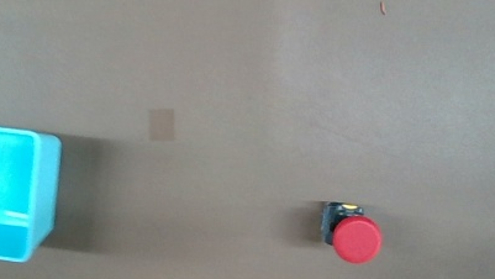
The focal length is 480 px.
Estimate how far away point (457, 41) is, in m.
0.438
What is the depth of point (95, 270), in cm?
46.1
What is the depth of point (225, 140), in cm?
44.9
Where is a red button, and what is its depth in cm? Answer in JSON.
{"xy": [357, 235], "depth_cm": 37.4}
